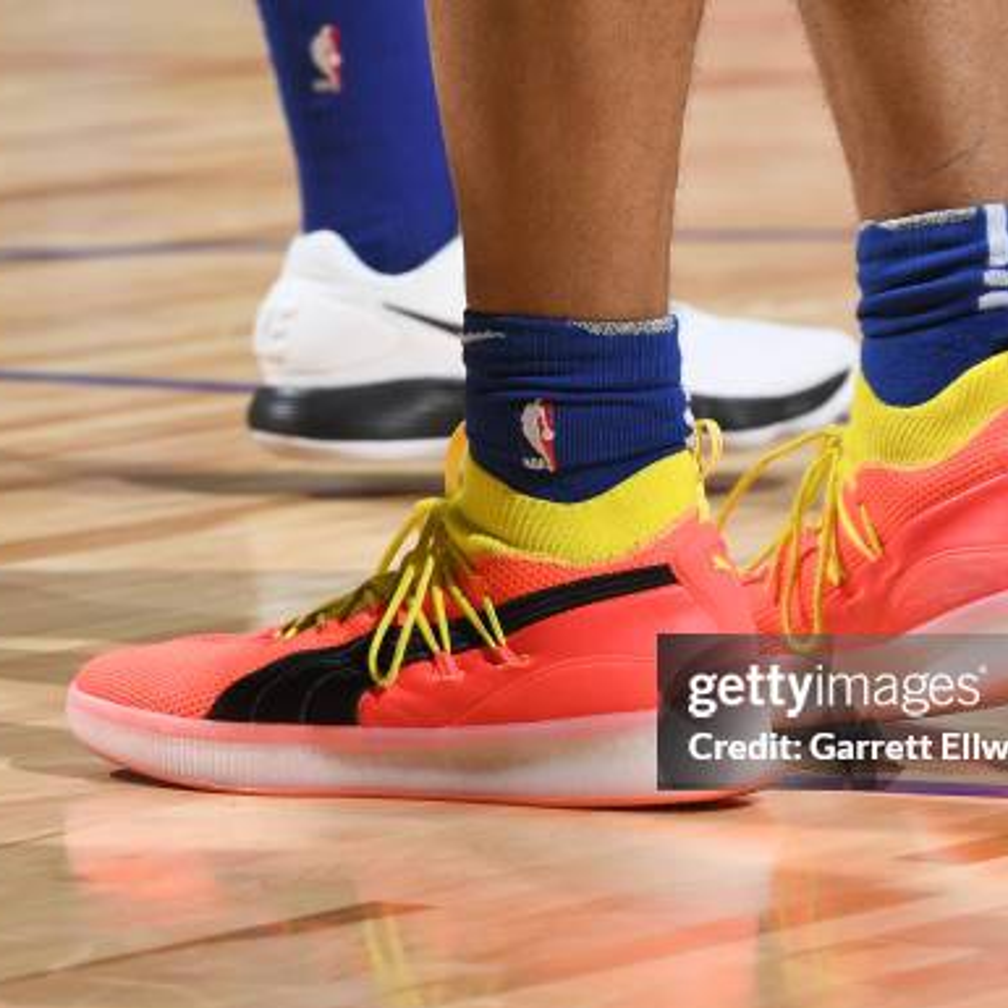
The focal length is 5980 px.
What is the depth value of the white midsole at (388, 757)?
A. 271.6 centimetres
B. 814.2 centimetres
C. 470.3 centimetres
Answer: A
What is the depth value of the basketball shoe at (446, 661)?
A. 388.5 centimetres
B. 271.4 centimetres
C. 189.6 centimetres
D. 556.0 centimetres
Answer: B
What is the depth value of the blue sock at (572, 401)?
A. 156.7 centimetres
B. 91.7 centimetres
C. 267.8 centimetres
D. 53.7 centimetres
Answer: C
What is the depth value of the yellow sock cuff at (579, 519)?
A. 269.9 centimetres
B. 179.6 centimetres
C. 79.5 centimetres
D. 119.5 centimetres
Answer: A
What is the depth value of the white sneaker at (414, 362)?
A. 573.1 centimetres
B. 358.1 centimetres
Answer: B
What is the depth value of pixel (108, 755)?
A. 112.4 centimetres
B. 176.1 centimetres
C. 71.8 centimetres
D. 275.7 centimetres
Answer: D
